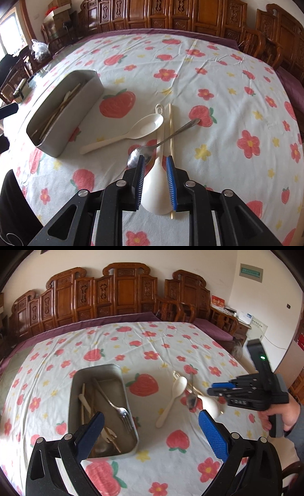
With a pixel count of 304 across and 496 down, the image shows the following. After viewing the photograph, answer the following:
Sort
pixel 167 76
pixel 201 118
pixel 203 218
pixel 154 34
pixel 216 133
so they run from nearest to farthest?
1. pixel 203 218
2. pixel 216 133
3. pixel 201 118
4. pixel 167 76
5. pixel 154 34

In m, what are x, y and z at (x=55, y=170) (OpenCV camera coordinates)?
(-0.190, 0.090, 0.178)

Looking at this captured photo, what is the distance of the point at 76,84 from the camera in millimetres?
305

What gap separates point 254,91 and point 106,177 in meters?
0.391

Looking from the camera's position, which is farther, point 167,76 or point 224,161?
point 167,76

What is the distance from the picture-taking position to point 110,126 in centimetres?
22.2

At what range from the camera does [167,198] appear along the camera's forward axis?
0.131m

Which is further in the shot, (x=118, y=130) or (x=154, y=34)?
(x=154, y=34)

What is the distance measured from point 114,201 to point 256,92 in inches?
14.92

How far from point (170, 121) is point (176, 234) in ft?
0.593

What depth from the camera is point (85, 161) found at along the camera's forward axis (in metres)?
0.187

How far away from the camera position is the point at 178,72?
0.977ft

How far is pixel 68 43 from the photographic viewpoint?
3.977 ft

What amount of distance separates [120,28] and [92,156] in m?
1.499

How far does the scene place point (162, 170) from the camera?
0.154 m

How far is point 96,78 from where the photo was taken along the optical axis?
0.794 feet

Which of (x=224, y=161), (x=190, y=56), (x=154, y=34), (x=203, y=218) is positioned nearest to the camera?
(x=203, y=218)

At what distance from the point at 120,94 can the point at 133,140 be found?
119mm

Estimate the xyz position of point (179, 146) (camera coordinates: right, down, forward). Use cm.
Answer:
(4.2, 3.6, 18.8)

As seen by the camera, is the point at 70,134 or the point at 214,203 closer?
the point at 214,203

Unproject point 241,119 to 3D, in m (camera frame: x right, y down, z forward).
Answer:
(0.176, -0.008, 0.203)

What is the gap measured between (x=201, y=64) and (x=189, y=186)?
1.135ft

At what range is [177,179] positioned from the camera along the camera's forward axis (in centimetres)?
8.4
